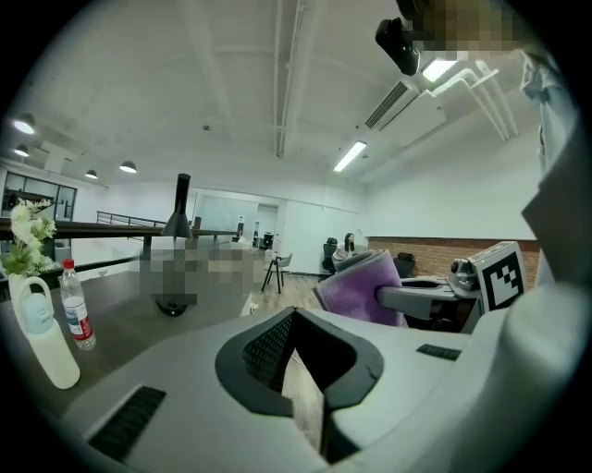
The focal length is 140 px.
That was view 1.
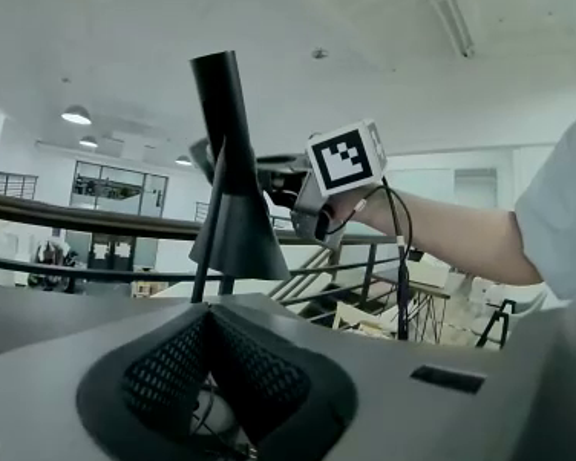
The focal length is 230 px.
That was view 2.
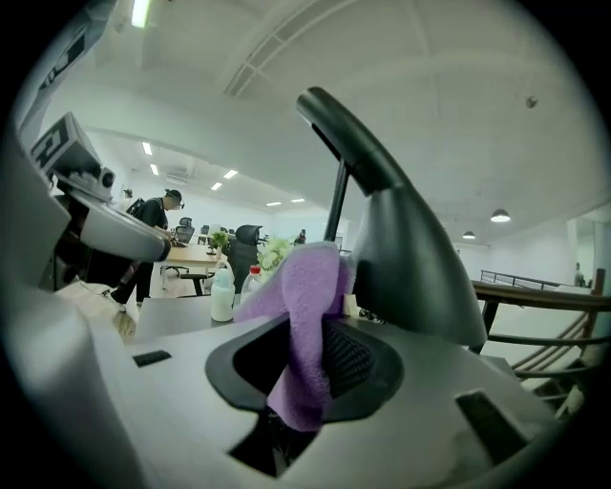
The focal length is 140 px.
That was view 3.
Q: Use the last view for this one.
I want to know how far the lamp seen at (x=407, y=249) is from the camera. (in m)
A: 0.08 metres
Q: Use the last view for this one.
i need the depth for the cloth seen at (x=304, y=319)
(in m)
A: 0.09 metres
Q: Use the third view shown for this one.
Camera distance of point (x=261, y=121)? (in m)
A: 2.14 metres
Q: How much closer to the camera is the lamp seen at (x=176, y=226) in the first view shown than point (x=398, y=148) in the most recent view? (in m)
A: 2.10 metres
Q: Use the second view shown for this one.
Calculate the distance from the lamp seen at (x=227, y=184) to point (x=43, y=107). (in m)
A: 6.16 metres
